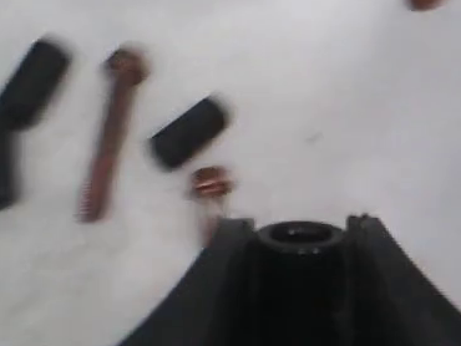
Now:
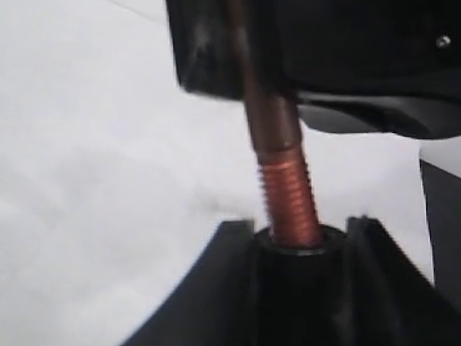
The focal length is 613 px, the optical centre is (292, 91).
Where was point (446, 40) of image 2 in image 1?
moved
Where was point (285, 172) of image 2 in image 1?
moved
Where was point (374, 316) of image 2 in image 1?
on the gripper
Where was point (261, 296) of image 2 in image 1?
on the gripper
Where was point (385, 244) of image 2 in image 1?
on the gripper
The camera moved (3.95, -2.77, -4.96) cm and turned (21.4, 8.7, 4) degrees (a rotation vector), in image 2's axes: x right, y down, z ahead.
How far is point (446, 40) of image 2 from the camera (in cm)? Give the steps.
In image 1: it moved, so can't triangulate
Estimated depth: about 13.4 cm
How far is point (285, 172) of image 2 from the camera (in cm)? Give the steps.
In image 1: it moved, so can't triangulate
Estimated depth: about 10.9 cm
